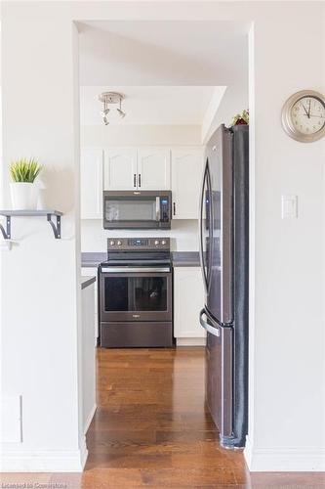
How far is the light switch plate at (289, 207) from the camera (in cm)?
168.2
